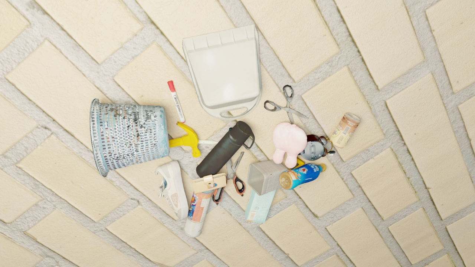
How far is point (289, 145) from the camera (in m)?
1.14
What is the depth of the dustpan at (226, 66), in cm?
105.2
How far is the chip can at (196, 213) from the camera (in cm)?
126.3
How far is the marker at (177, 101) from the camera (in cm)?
106.5
